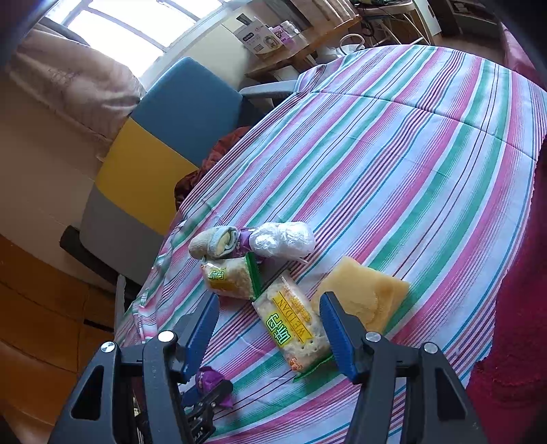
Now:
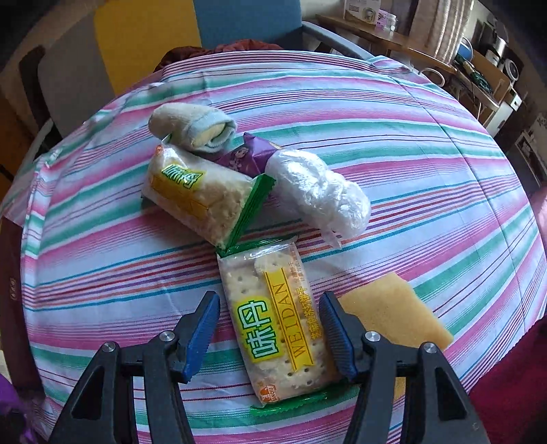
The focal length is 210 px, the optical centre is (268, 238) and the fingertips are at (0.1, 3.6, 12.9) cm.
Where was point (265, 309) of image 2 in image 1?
[277, 316]
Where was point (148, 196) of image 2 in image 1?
[212, 292]
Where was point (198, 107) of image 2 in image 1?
[207, 232]
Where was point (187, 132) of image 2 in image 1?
[210, 250]
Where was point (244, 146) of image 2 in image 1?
[238, 240]
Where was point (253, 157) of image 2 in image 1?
[243, 245]
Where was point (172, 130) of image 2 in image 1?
[203, 253]
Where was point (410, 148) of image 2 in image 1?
[343, 146]
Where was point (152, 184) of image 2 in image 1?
[210, 286]
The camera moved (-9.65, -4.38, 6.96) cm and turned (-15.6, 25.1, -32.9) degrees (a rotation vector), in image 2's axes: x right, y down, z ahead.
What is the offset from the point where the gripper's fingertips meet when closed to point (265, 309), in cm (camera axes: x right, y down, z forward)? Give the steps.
In image 1: (277, 316)
Lens distortion: small
Corrected for the turn = (277, 316) rotated by (15.6, -25.1, 32.9) degrees = (156, 228)
Disparity in x = 156 - 265 = -109 px
Pixels from centre = 156 - 268 = -112 px
Depth = (focal length * move right - pixels from centre * move ahead) / disparity = (210 * (-9.65) - (-112) * 6.96) / (-109) = (-2026.5 - (-779.52)) / (-109) = -1246.98 / (-109) = 11.4 cm
Right of the camera: about -0.2 cm
Down from the camera: about 4.1 cm
From the fingertips = (right, down, depth) - fingertips = (-0.2, 4.1, 11.4) - (0.1, 3.6, 12.9) = (-0.3, 0.5, -1.5) cm
Between the fingers? yes
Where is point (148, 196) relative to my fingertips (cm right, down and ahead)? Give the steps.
In image 1: (212, 292)
Lens distortion: too large to triangulate
Estimated depth: about 14.9 cm
Right of the camera: about -9.8 cm
Down from the camera: about -3.4 cm
From the fingertips = (right, down, depth) - fingertips = (-9.8, -3.4, 14.9) - (0.1, 3.6, 12.9) = (-9.9, -7.0, 2.0) cm
Between the fingers? no
